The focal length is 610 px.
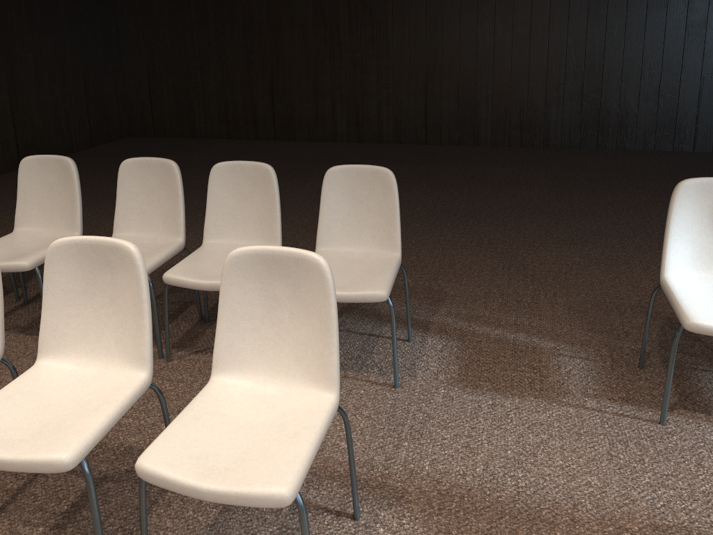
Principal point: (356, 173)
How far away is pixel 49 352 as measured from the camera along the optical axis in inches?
82.2

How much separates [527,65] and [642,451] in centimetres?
585

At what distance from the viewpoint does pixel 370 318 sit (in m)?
3.35

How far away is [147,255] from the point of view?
10.1 feet

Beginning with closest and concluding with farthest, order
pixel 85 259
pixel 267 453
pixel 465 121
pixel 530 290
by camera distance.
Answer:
pixel 267 453 → pixel 85 259 → pixel 530 290 → pixel 465 121

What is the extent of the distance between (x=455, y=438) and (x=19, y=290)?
2908mm

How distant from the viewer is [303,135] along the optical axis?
8491mm

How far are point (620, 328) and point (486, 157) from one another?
4.16m

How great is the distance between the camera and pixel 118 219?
3.34m

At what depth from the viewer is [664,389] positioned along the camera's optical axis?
2396 millimetres

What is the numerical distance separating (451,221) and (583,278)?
1330mm

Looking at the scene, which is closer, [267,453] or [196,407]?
[267,453]

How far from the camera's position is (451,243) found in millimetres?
4456

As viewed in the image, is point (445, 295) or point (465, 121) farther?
point (465, 121)

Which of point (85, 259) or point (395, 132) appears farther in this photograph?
point (395, 132)

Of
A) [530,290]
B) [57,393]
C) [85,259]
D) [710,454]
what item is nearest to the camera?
[57,393]

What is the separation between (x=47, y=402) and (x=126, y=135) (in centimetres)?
776

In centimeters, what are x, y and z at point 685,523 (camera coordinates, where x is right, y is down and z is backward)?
(105, 112, -195)

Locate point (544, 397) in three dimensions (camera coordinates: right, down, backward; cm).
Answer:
(80, 96, -261)

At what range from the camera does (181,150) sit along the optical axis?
8060 mm

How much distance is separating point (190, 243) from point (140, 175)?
1367mm

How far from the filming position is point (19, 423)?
1.79m

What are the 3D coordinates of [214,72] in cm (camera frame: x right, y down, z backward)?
(-201, -142, -862)
